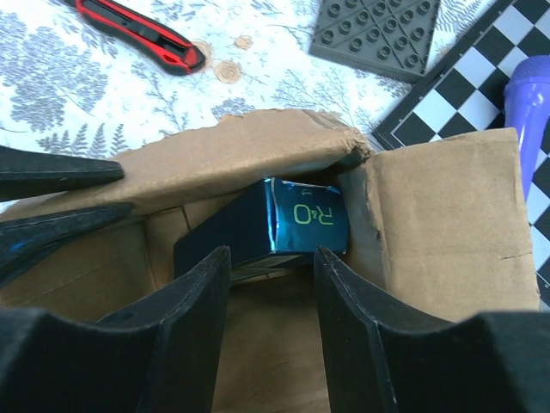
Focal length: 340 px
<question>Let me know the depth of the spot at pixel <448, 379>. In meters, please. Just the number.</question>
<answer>0.042</answer>
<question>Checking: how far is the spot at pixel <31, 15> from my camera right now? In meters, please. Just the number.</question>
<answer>0.360</answer>
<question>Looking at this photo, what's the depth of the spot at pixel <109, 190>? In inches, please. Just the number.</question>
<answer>5.4</answer>
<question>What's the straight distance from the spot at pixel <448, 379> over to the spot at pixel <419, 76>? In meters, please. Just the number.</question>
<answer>0.387</answer>
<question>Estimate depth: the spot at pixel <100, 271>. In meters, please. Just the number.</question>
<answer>0.222</answer>
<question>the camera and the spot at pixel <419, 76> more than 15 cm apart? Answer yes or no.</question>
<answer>yes</answer>
